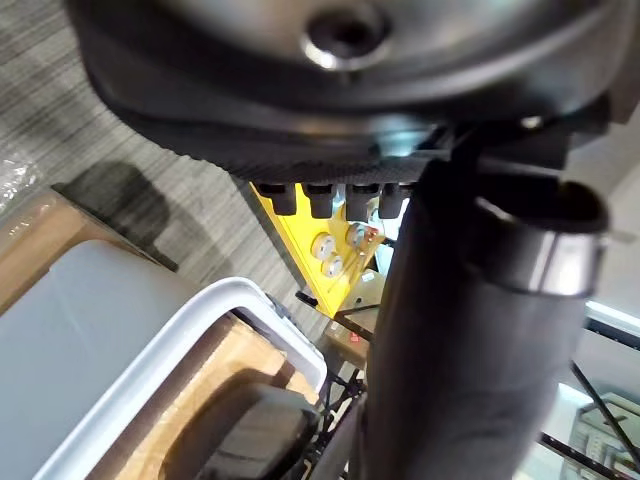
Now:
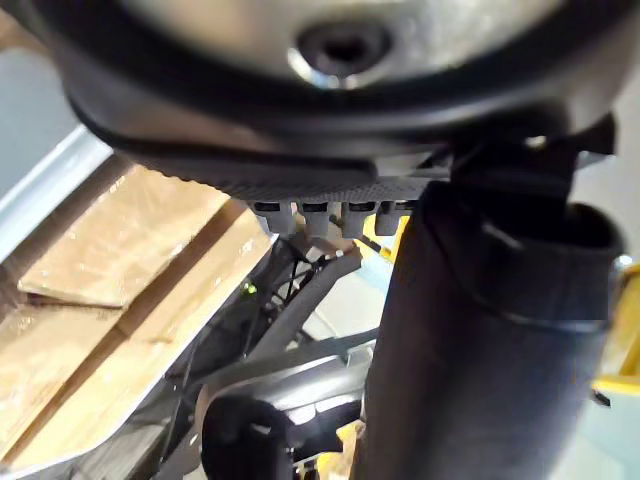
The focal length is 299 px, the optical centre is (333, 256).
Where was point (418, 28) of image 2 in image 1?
moved
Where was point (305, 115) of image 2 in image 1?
moved
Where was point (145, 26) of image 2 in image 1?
on the gripper
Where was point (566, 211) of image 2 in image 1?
on the gripper
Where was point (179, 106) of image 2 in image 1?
moved
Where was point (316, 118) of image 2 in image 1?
moved
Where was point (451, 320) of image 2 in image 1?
on the gripper
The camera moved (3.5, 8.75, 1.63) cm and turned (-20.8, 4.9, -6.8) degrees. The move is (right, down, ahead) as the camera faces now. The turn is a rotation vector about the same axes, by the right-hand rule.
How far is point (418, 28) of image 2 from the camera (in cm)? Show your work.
Match in image 1: it moved, so can't triangulate
Estimated depth ≈ 4.0 cm
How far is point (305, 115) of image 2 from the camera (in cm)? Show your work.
Match in image 1: it moved, so can't triangulate
Estimated depth ≈ 4.9 cm
